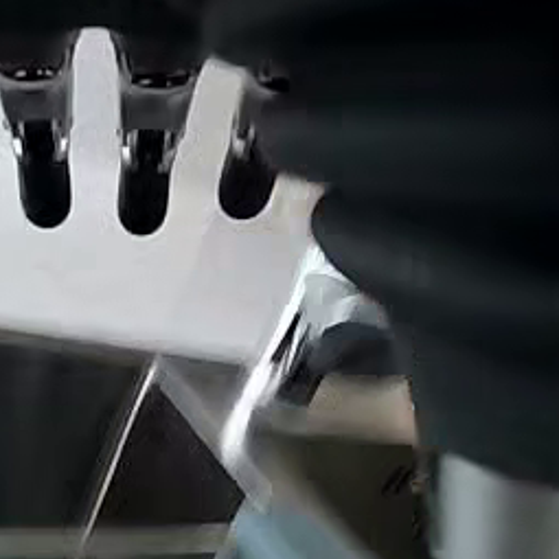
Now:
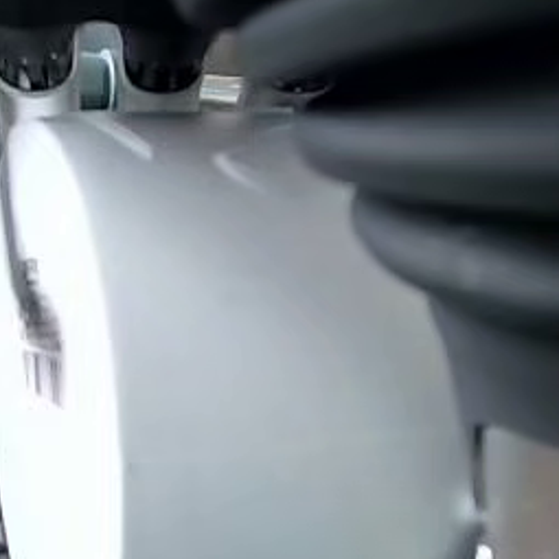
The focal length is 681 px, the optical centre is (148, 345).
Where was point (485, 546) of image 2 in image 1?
on the gripper
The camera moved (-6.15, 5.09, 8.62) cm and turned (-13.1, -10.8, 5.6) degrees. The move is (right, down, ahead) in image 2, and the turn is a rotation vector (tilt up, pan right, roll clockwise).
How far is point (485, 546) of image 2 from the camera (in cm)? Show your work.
Match in image 1: it moves with the camera, so can't triangulate
Depth ≈ 7.8 cm
